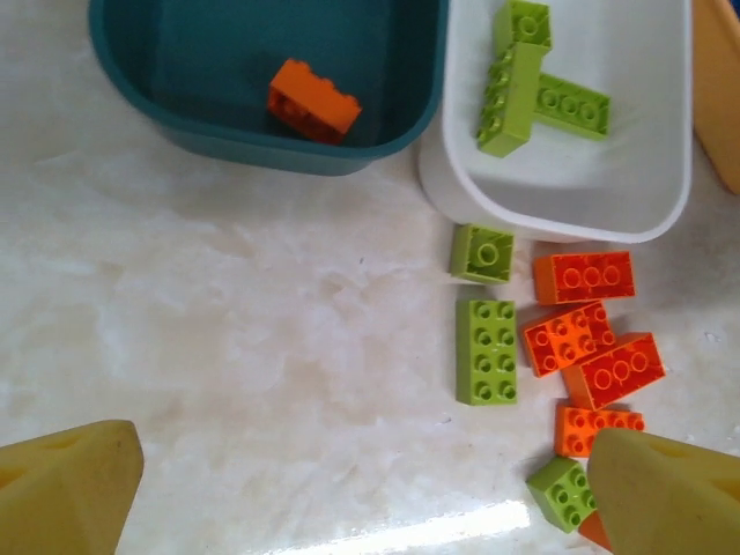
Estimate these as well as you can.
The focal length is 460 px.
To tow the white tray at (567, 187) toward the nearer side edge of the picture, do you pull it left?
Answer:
No.
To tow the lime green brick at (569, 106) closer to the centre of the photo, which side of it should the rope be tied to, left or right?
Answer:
Left.
